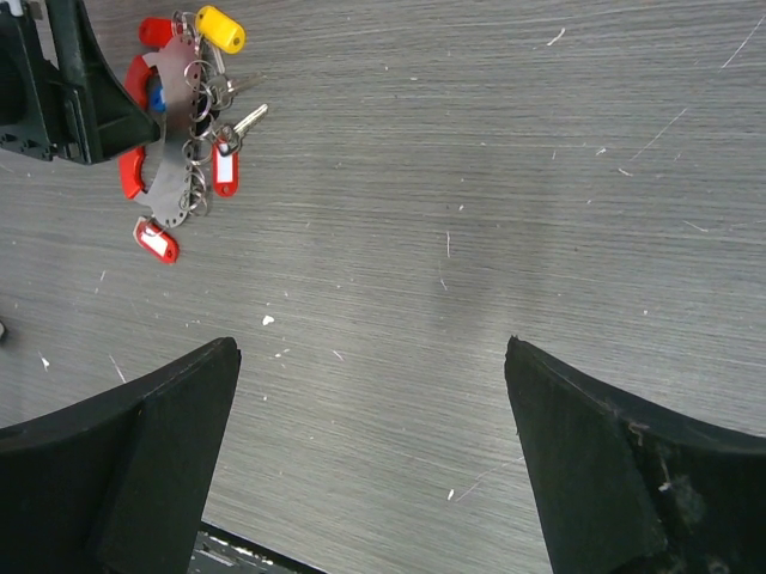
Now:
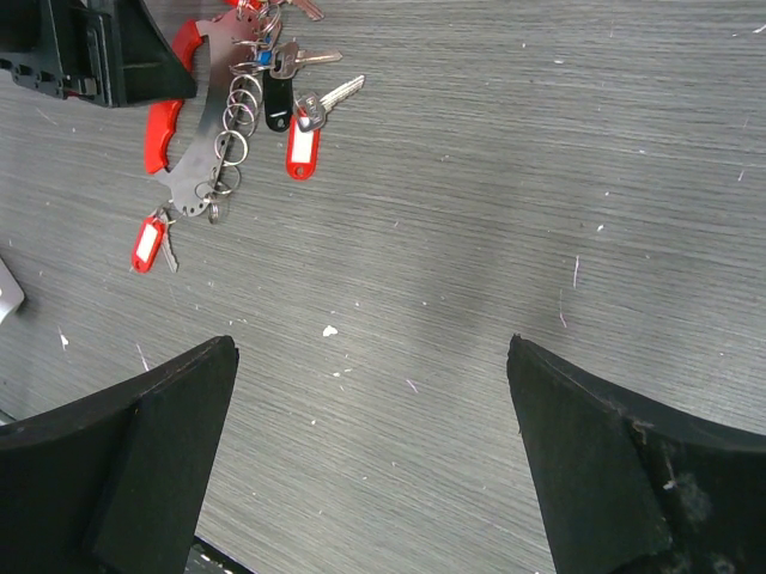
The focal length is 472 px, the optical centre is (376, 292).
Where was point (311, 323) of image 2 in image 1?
[252, 315]
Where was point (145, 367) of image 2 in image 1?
[123, 374]
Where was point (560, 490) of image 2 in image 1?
on the gripper
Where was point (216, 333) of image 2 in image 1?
[175, 335]
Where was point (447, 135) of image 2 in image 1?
[337, 147]
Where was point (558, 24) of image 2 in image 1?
[409, 49]
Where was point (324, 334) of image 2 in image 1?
[264, 323]
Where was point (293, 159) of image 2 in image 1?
[219, 180]
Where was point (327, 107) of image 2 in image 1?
[240, 133]
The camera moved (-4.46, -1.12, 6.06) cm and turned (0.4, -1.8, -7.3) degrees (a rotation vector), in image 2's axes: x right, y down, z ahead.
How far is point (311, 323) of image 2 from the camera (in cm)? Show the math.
In image 1: (252, 315)
Lens distortion: small
Without the rotation = (252, 315) rotated by (-0.4, 1.8, 7.3) degrees = (266, 303)
Shift in x = 266 - 311 = -45 px
Pixels from centre = 266 - 376 = -110 px
Depth = (focal length · move right - pixels from centre · move ahead) / shift = (472 · (-4.46) - (-110) · 6.06) / (-45) = (-2105.12 - (-666.6)) / (-45) = -1438.52 / (-45) = 32.0 cm
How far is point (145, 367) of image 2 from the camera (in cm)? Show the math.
In image 1: (123, 374)
Lens distortion: small
Without the rotation = (123, 374) rotated by (-0.4, 1.8, 7.3) degrees = (133, 345)
Shift in y = 345 - 367 = -22 px
Pixels from centre = 345 - 292 = 53 px
Depth = (focal length · move down - pixels from centre · move ahead) / shift = (472 · (-1.12) - 53 · 6.06) / (-22) = (-528.64 - 321.18) / (-22) = -849.82 / (-22) = 38.6 cm
